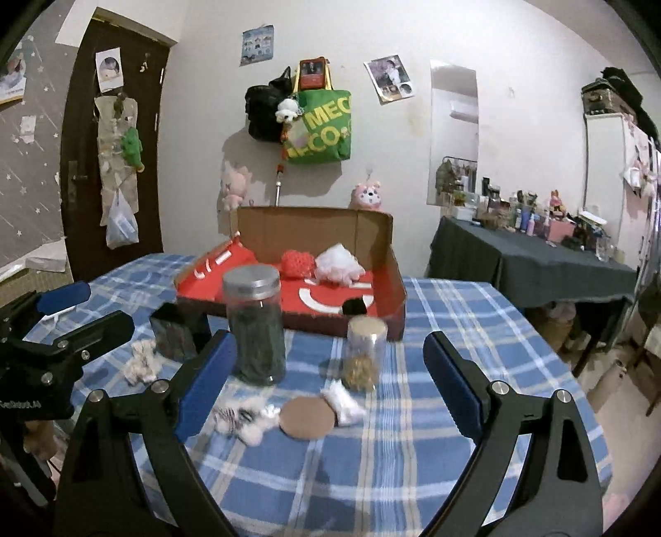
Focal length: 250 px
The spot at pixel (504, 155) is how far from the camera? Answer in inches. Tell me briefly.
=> Looking through the camera, the spot at pixel (504, 155) is about 45.5in away.
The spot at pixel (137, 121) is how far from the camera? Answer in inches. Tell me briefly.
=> Looking through the camera, the spot at pixel (137, 121) is about 43.1in away.
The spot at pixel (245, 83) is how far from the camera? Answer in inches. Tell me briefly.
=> Looking through the camera, the spot at pixel (245, 83) is about 46.9in away.
